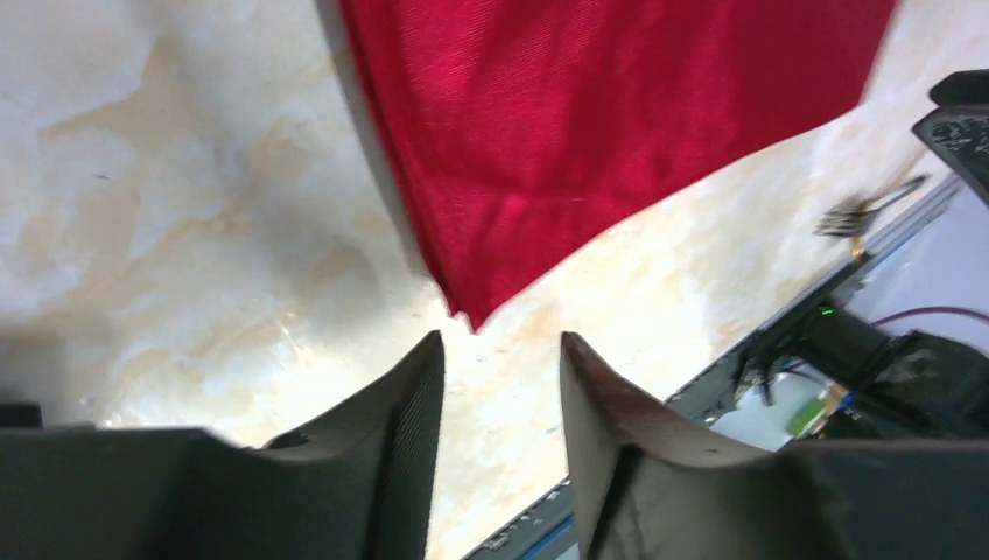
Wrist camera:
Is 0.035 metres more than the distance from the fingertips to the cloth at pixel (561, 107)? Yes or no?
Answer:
No.
